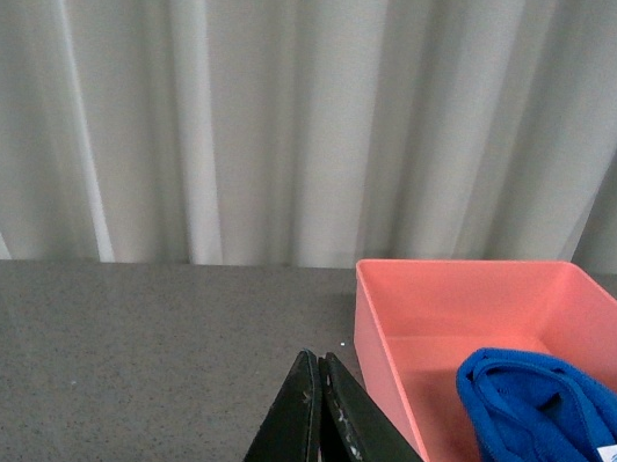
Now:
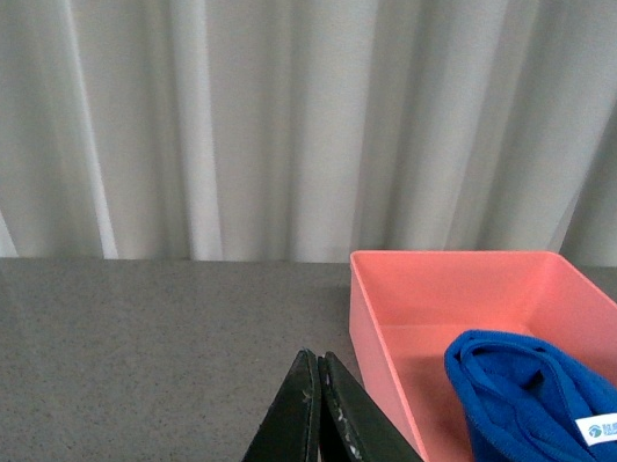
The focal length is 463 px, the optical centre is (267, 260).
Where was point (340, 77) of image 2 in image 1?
[347, 75]
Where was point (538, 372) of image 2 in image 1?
[557, 394]
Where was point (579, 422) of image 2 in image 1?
[601, 450]
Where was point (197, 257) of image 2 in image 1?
[196, 261]
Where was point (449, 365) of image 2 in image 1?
[461, 385]
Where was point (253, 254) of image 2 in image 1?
[254, 258]
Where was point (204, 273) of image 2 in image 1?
[203, 278]
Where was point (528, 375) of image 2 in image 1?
[545, 397]
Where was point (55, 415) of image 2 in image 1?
[44, 431]
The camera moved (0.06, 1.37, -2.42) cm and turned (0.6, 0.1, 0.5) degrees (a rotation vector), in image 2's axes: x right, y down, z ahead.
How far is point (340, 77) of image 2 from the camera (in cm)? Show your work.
In image 1: (347, 75)
Lens distortion: small
With the camera's turn undone = (347, 75) rotated by (-0.6, -0.1, -0.5) degrees = (344, 80)
Shift in x = 344 - 340 = 4 px, too small to triangulate
Depth by eye ≈ 55.6 cm
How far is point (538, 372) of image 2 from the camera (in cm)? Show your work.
In image 1: (557, 394)
Lens distortion: small
With the camera's turn undone = (557, 394) rotated by (-0.6, -0.1, -0.5) degrees = (558, 397)
Shift in y = 397 - 372 = 25 px
Pixels from centre = 397 - 260 = 137 px
Depth = (focal length × move down - pixels from centre × move ahead) / shift = (463 × 1.37 - 137 × (-2.42)) / 25 = (634.31 - (-331.54)) / 25 = 965.85 / 25 = 38.6 cm
